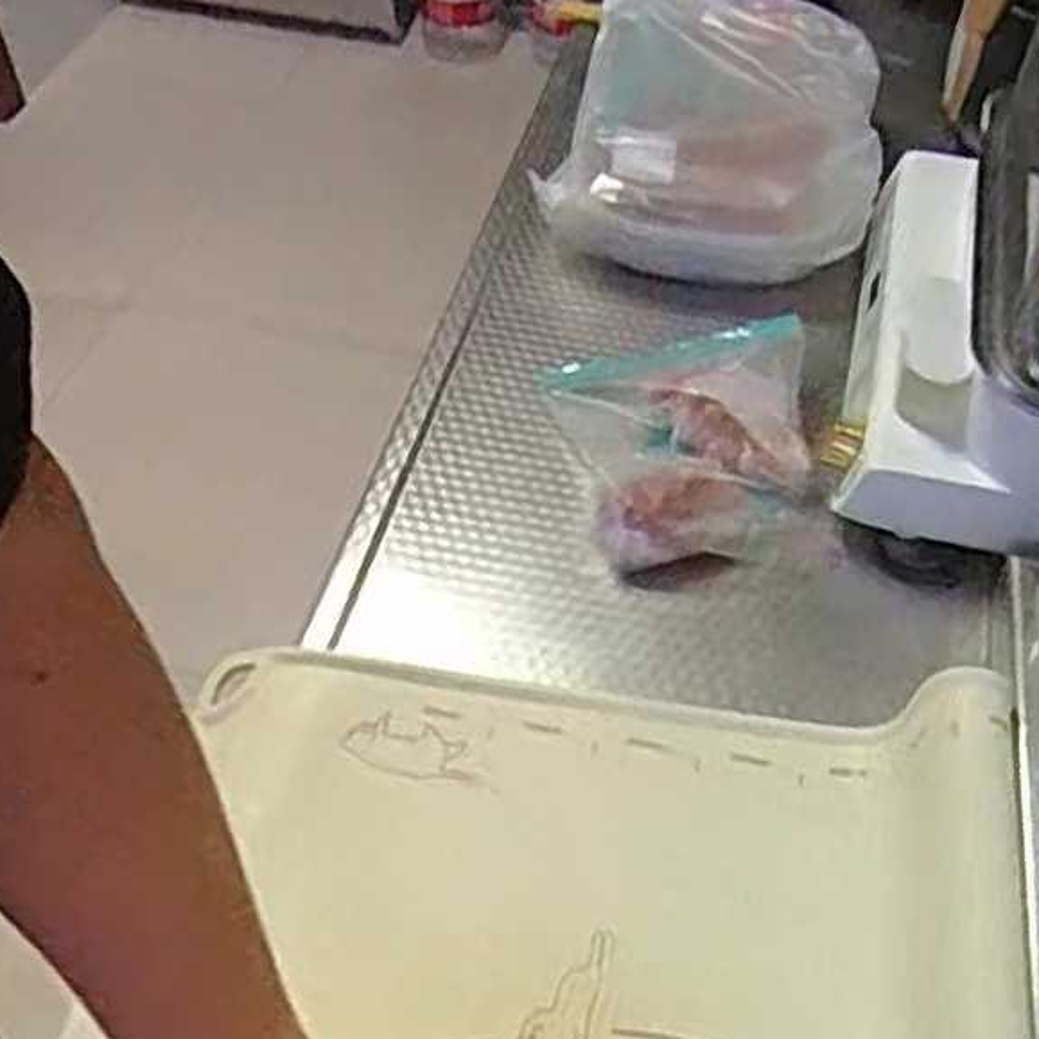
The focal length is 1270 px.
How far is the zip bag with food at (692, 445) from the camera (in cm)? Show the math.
Opposite edges: (541, 394), (805, 335)
Actual size ≈ 15.4 cm
Size in the image = √((805 - 541)² + (394 - 335)²) = 271 px
Distance from the camera = focal length × actual size / size in the image = 1270 × 15.4 / 271 = 72.2 cm
